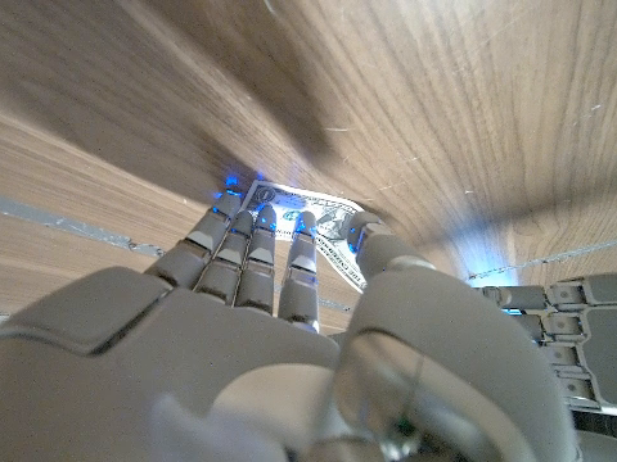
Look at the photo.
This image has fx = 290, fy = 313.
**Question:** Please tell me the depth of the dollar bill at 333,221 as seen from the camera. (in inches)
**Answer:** 8.0 inches

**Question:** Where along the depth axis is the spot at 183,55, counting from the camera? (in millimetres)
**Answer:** 106 millimetres

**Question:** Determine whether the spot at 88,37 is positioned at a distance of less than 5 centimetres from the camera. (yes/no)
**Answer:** no

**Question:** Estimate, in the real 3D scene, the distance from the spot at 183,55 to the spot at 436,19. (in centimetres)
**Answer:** 9.4 centimetres

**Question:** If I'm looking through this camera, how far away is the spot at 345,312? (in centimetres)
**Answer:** 51.8 centimetres

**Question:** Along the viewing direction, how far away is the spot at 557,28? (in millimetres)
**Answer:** 126 millimetres

